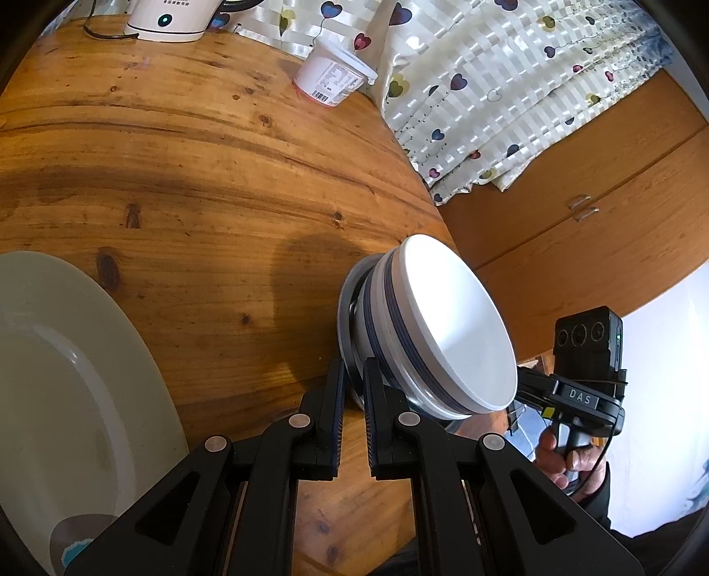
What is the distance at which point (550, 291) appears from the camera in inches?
30.88

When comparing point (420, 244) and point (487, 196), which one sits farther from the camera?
point (487, 196)

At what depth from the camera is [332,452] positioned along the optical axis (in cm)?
7.0

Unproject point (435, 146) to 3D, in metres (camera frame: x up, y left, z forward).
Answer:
(0.550, -0.304, 0.853)

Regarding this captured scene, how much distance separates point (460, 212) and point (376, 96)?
2.085ft

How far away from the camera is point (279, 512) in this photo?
0.144ft

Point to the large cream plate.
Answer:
(66, 377)

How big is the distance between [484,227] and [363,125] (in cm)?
73.6

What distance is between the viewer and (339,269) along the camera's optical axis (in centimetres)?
21.6

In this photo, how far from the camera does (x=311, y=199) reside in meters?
0.23

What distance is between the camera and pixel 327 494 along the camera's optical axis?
130mm

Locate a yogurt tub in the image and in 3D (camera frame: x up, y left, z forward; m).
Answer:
(333,75), at (0.317, 0.027, 0.293)

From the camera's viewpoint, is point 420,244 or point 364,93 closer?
point 420,244

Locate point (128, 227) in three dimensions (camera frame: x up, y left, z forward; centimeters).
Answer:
(4.0, 12.8, 11.3)

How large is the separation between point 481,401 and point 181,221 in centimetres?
19.2

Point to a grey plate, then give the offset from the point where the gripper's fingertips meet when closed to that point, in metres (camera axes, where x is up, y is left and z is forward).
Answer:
[348,310], offset (0.028, 0.002, 0.014)

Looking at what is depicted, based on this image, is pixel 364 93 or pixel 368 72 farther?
pixel 364 93

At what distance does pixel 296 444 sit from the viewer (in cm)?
7.1

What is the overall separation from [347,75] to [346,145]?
0.12 meters

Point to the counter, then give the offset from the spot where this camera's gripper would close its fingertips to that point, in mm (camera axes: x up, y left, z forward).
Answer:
(199, 186), offset (111, 105, 25)

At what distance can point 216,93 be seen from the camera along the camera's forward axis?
0.20m
